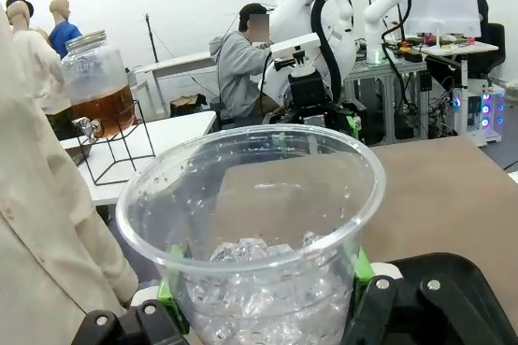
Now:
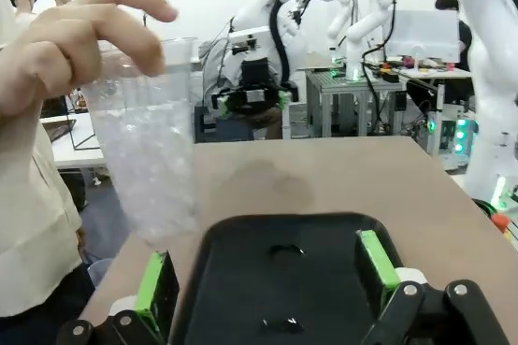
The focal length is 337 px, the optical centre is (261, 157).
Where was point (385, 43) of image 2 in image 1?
[404, 21]
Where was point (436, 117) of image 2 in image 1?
[461, 94]
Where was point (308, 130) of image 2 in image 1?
hidden
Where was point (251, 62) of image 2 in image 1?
[301, 78]
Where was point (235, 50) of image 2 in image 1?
[278, 65]
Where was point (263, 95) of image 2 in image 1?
[323, 121]
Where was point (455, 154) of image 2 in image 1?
[483, 130]
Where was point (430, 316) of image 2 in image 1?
on the gripper
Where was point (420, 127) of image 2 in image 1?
[445, 105]
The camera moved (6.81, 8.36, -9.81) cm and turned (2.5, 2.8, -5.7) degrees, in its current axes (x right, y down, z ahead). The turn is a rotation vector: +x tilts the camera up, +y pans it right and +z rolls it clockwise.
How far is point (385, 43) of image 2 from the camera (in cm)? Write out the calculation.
Match in image 1: (404, 21)
Lens distortion: too large to triangulate
Depth ≈ 236.8 cm
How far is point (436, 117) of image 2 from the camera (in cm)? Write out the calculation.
Match in image 1: (461, 94)
Lens distortion: too large to triangulate
Depth ≈ 247.9 cm
